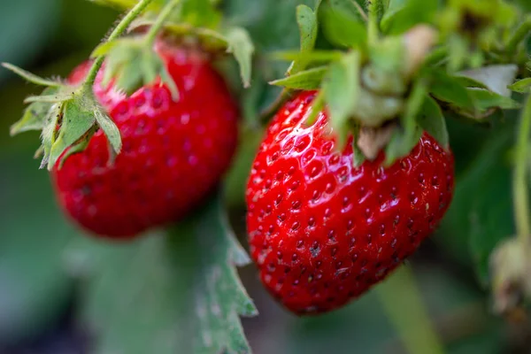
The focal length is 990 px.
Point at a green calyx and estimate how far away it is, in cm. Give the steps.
Pixel: (134, 65)
Endpoints: (96, 48), (176, 85)
Apparent size = √((176 − 96)² + (85 − 48)²) = 88 px
Actual size ≈ 1.3 cm
Distance from the camera = focal length × actual size / apparent size = 990 × 1.3 / 88 = 14.6 cm
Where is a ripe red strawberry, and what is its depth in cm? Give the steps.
Pixel: (336, 211)
Endpoints: (250, 234), (453, 179)
Apparent size = √((453 − 250)² + (234 − 179)²) = 210 px
Actual size ≈ 3.3 cm
Distance from the camera = focal length × actual size / apparent size = 990 × 3.3 / 210 = 15.6 cm
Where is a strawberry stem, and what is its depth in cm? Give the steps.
Pixel: (521, 174)
Endpoints: (521, 238), (530, 95)
Apparent size = √((530 − 521)² + (238 − 95)²) = 143 px
Actual size ≈ 2.4 cm
Distance from the camera = focal length × actual size / apparent size = 990 × 2.4 / 143 = 16.6 cm
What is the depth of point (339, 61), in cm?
13.1
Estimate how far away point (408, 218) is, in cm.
15.0
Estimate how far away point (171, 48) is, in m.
0.191
